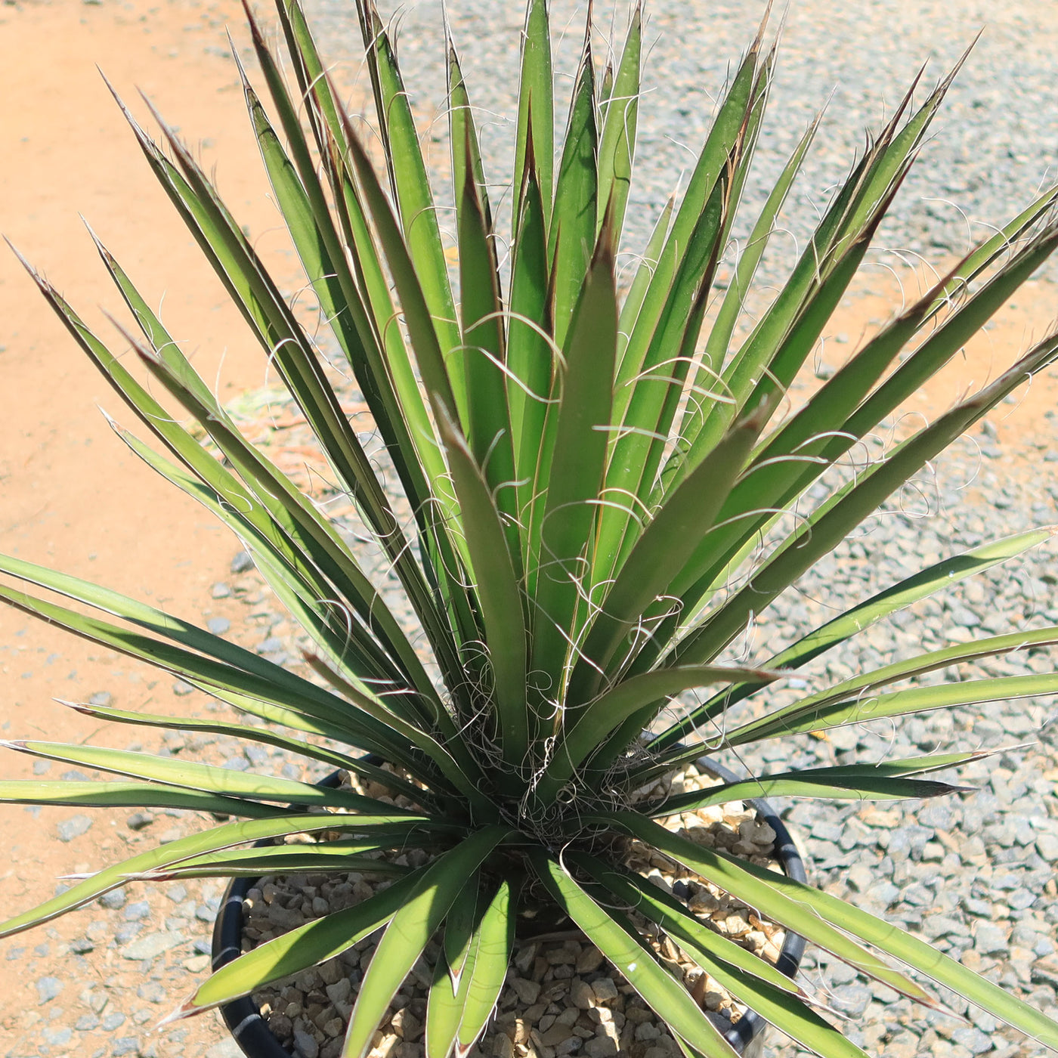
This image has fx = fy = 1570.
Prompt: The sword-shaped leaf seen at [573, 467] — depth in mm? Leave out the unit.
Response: 755

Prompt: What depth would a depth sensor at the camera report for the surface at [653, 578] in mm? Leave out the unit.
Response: 747

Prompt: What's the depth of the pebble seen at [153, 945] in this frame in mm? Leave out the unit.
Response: 1196

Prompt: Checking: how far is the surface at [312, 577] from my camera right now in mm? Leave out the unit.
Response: 924

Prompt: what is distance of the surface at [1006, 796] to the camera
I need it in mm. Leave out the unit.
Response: 1316

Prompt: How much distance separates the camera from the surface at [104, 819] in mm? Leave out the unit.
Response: 1307

